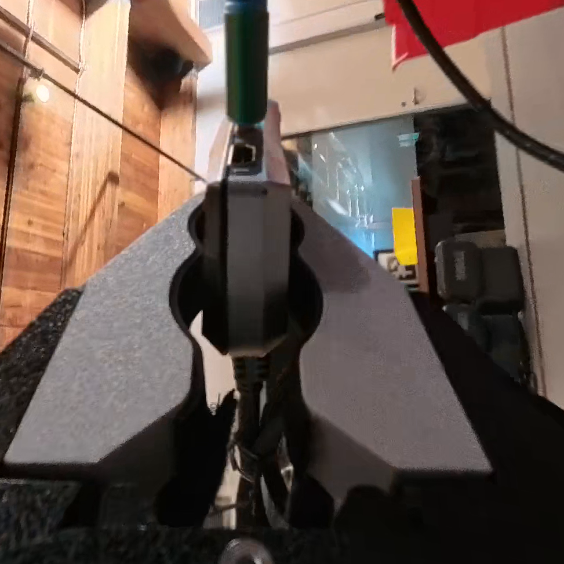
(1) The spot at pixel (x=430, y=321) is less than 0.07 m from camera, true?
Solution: No
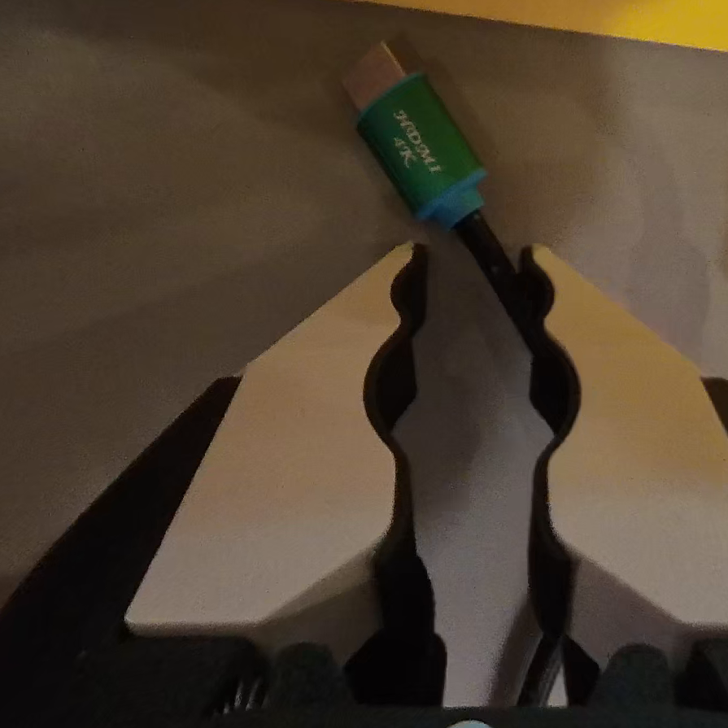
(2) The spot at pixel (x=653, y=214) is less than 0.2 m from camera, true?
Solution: Yes
